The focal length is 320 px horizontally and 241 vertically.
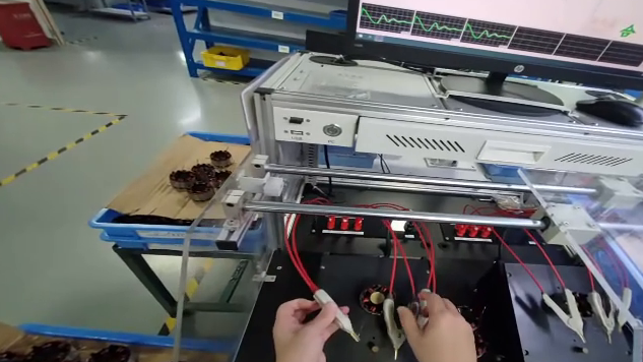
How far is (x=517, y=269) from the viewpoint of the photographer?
482mm

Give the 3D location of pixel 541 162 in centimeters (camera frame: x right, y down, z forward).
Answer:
(30.8, -3.5, 40.0)

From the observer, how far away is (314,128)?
1.400ft

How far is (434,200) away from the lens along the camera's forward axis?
0.84m

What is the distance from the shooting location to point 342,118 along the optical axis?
0.41 meters

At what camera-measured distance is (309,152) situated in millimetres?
797

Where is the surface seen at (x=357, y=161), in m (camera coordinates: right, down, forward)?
(0.117, -0.082, 1.016)

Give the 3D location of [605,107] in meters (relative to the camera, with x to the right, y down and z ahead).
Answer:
(0.420, -0.147, 0.405)

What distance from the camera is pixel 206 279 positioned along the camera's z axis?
1437 mm

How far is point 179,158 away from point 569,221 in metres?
1.03

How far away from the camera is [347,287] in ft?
1.55

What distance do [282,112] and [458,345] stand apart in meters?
0.40

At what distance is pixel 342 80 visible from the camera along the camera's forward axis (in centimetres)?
47.5

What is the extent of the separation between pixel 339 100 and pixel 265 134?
11.6cm

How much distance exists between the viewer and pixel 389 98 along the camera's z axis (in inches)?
16.48
